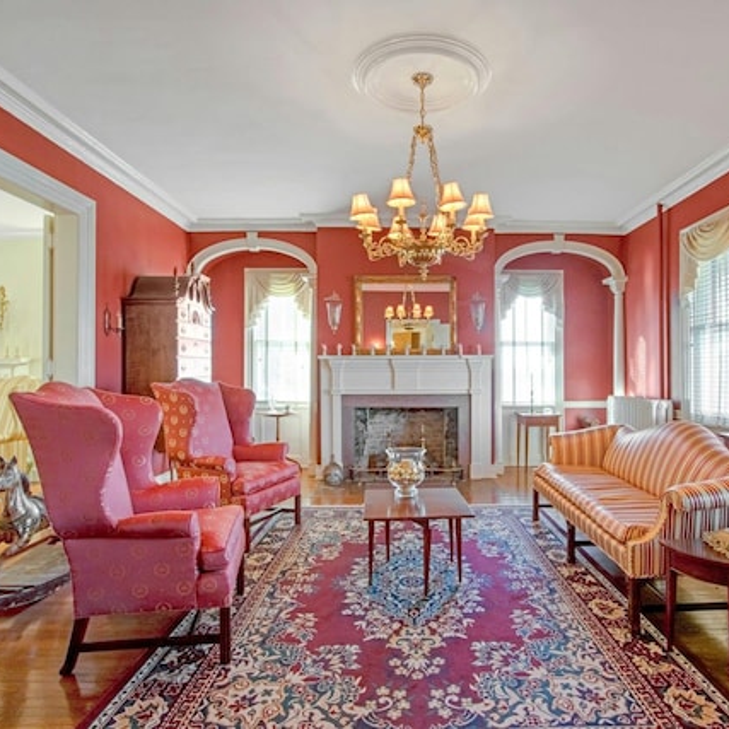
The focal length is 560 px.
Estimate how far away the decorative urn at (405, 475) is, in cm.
362.9
